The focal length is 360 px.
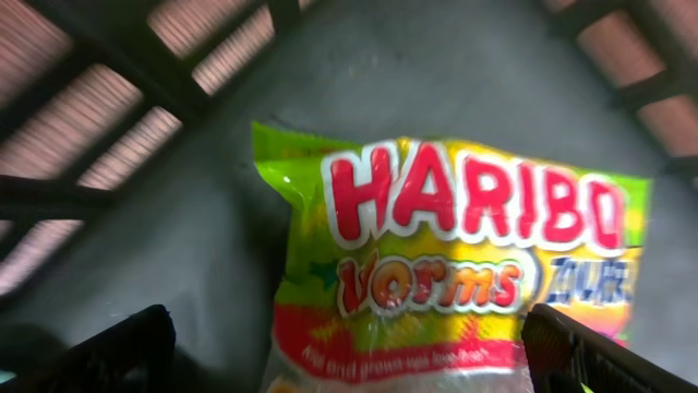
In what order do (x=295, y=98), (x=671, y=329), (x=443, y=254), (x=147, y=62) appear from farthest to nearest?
1. (x=671, y=329)
2. (x=295, y=98)
3. (x=443, y=254)
4. (x=147, y=62)

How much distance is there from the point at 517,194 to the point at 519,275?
2.3cm

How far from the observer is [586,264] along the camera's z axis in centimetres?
11.1

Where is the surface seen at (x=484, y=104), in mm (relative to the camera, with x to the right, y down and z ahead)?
(50, -34, 131)

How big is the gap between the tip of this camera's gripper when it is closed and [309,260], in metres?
0.020

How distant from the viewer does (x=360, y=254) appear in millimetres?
92

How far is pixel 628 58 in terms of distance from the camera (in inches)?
4.47

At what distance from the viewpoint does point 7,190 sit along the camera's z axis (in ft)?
0.211

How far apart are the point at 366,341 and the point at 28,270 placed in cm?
8.8

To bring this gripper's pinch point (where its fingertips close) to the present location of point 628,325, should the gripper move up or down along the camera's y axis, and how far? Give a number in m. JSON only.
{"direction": "down", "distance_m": 0.020}

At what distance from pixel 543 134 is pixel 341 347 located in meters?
0.108

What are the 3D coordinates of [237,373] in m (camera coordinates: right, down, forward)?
(-0.037, 0.058, 0.116)

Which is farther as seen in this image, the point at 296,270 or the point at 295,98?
the point at 295,98

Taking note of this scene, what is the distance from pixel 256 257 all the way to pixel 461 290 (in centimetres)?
6.5

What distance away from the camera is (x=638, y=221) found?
4.78 inches

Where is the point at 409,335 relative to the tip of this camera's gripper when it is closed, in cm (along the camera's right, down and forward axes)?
(1.6, 0.2, -0.4)

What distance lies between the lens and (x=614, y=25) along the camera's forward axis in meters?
0.109

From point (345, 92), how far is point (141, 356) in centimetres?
9.6

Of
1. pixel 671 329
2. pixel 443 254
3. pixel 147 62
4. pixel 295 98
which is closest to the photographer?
pixel 147 62

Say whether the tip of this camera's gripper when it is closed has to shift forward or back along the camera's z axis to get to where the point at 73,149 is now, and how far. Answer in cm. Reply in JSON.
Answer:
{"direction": "back", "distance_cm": 2.5}

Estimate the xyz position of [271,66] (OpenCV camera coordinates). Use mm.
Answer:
(-26, -42, 114)

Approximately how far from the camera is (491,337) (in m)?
0.100

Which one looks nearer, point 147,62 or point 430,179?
point 147,62

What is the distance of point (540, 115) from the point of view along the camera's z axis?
0.134m

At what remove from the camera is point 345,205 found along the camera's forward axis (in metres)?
0.092

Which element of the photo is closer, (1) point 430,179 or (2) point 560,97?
(1) point 430,179

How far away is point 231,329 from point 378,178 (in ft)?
0.231
